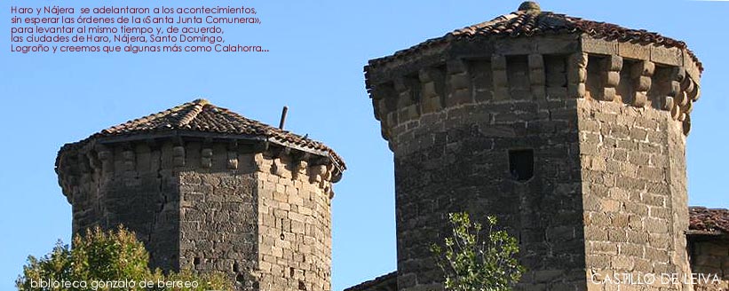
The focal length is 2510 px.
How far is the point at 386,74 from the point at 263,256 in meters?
5.90

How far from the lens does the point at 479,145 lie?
31.0 meters

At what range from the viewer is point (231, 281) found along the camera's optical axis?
36.4m

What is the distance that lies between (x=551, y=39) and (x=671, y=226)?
108 inches

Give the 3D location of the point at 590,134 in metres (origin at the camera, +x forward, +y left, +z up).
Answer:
(30.86, -2.77, 0.14)

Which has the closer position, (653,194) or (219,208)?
(653,194)

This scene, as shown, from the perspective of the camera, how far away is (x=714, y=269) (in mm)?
31891

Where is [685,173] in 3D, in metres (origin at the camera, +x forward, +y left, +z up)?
(32.22, -4.11, -0.36)

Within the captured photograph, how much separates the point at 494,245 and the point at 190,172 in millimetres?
8010

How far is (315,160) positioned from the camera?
1501 inches

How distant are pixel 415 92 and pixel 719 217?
14.6 feet

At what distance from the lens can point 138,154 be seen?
36.9 metres

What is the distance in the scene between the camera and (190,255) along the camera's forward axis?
120 ft

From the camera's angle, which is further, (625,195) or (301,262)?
(301,262)

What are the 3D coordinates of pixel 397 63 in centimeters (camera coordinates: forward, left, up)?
(3180, -42, 104)

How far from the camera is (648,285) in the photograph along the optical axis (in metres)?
30.5

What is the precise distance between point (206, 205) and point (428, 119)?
6.23 metres

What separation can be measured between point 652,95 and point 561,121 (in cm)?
140

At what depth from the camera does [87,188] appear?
37.6 meters

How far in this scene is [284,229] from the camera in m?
37.6

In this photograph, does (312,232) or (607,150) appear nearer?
(607,150)
